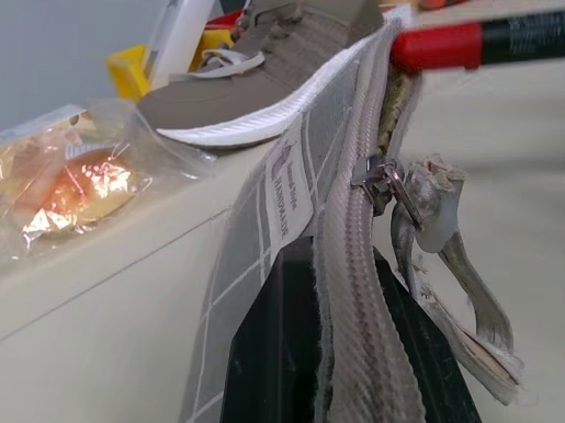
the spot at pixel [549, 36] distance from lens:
15 centimeters
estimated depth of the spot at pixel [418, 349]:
6 centimeters
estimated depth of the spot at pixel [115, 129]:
35 centimeters
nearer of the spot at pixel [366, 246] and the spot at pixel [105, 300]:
The spot at pixel [366, 246]
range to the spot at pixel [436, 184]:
7 centimeters
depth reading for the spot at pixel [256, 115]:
35 centimeters
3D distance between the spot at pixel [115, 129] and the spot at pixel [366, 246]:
32 centimeters
